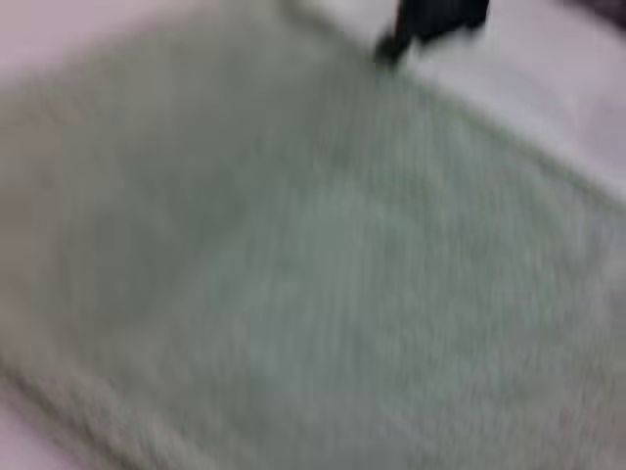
Okay, how far behind point (430, 441) does point (494, 359) sit?
approx. 4.0 cm
Okay, how far behind point (358, 396) does point (202, 109) sit?
approx. 9.1 cm
Okay, how far behind point (252, 218) does point (585, 211) sit?
approx. 9.6 cm
Give me the depth of point (250, 170).
approx. 32.5 cm
Please compute the straight-line distance between point (430, 441) and point (585, 211).
approx. 22.3 cm
